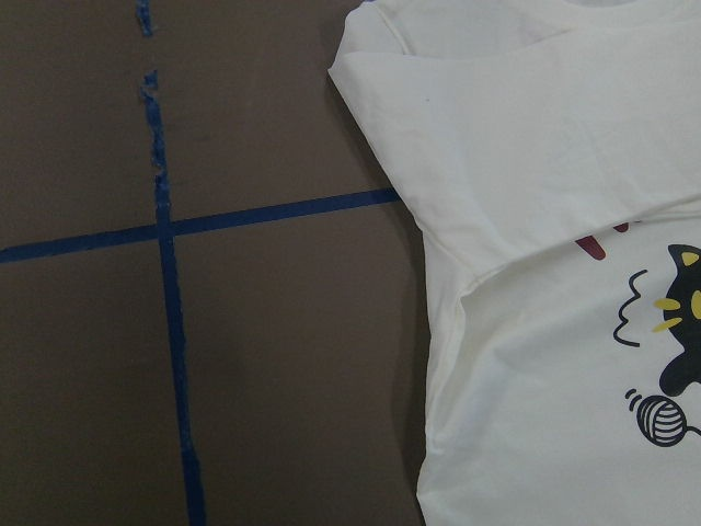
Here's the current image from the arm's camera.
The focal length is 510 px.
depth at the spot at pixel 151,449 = 300 millimetres
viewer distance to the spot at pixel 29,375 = 306 millimetres
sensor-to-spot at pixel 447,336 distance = 306 millimetres
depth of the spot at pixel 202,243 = 329 millimetres
